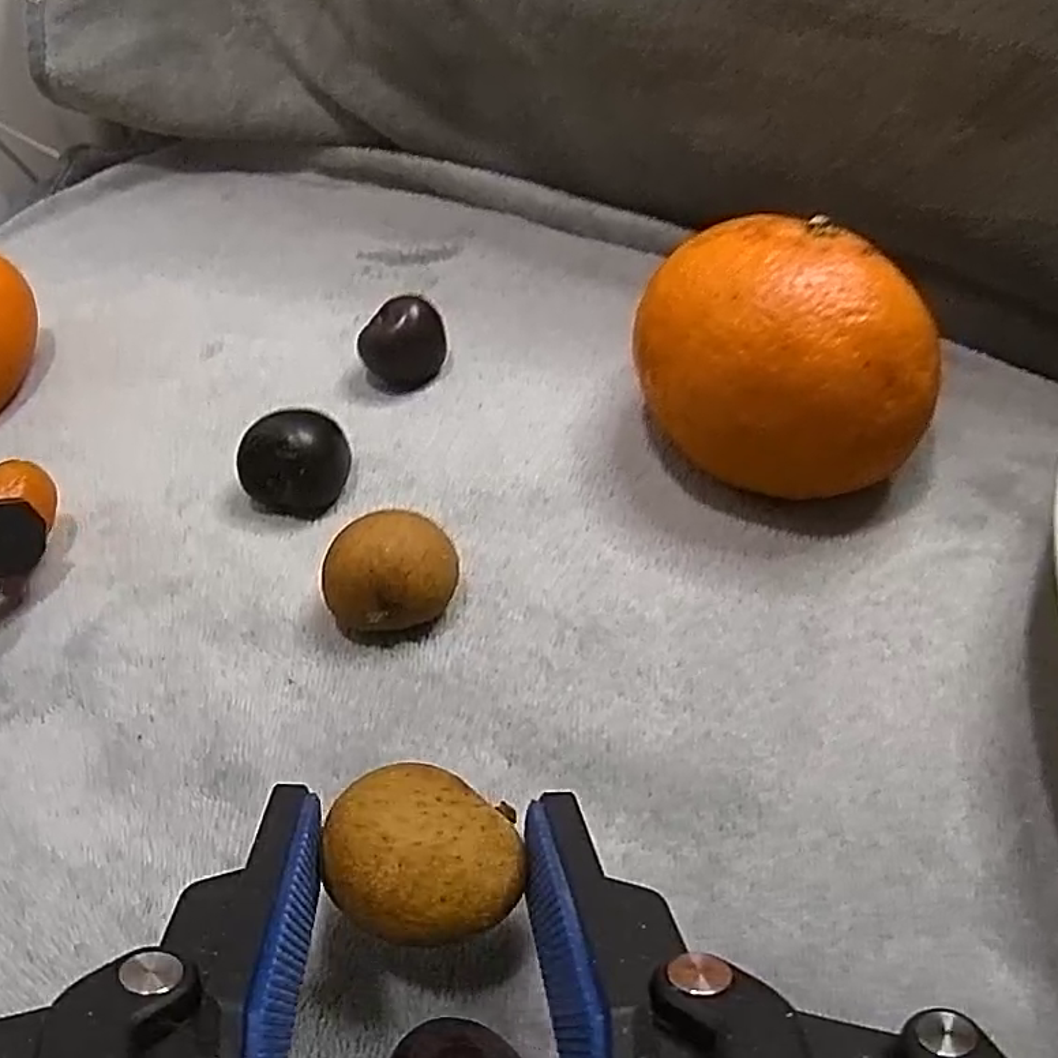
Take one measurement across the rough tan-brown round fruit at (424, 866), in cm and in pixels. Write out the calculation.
Actual size ≈ 2.6 cm
Opposite edges: (424, 762), (424, 946)
Size in the image = 946 − 762 = 184 px
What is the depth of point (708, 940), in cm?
12.4
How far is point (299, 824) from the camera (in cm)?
10.8
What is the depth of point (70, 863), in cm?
15.1
